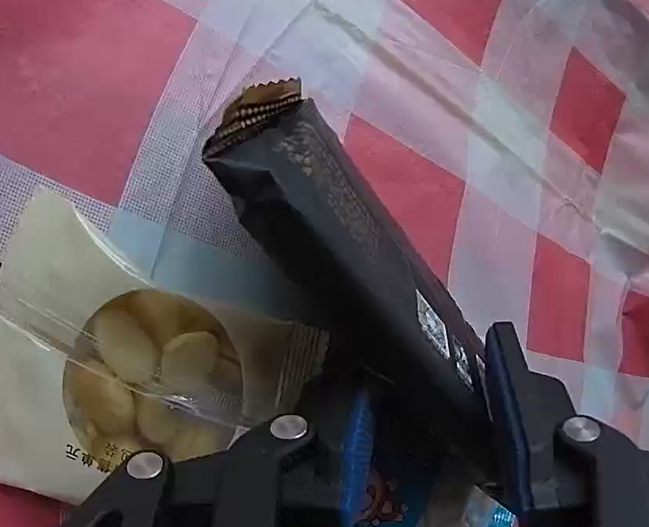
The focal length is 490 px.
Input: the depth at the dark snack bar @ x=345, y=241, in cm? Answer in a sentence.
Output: The distance between the lens and the dark snack bar @ x=345, y=241 is 8.5 cm.
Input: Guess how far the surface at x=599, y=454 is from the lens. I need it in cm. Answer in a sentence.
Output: From the lens, the surface at x=599, y=454 is about 6.8 cm away.
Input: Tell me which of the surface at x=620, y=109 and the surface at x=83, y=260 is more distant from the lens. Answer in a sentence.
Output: Of the surface at x=620, y=109 and the surface at x=83, y=260, the one sitting further away is the surface at x=620, y=109.
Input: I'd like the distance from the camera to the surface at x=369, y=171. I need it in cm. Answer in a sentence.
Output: In camera coordinates, the surface at x=369, y=171 has a depth of 15.3 cm.
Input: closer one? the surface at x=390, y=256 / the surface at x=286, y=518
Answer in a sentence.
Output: Between the surface at x=390, y=256 and the surface at x=286, y=518, the one that comes first in depth is the surface at x=286, y=518.
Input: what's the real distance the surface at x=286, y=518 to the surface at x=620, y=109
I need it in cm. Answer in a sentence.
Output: Measured point to point, the surface at x=286, y=518 and the surface at x=620, y=109 are 28.0 cm apart.
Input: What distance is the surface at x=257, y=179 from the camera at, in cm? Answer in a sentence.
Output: The surface at x=257, y=179 lies at roughly 7.6 cm from the camera.
